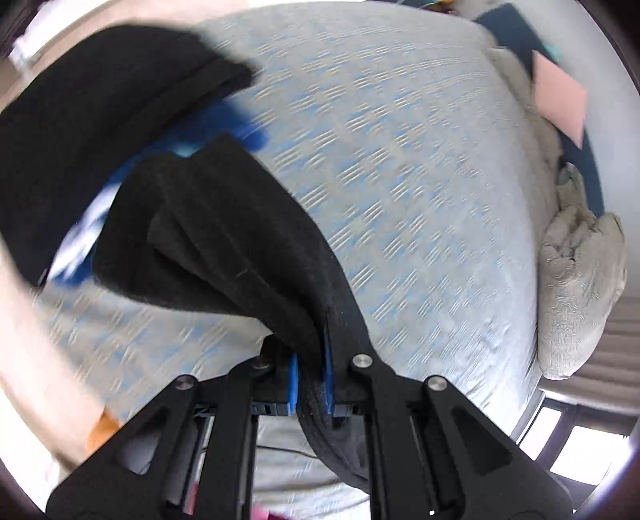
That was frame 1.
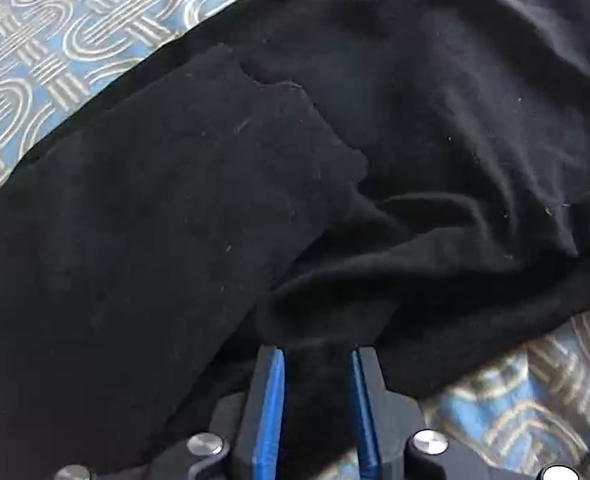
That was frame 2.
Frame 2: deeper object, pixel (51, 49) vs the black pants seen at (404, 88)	Pixel (51, 49)
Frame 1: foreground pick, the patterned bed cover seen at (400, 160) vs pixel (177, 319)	Pixel (177, 319)
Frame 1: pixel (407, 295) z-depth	13 in
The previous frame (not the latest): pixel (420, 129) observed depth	13 in
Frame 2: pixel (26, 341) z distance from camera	5 in
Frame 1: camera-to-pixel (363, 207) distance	12 in
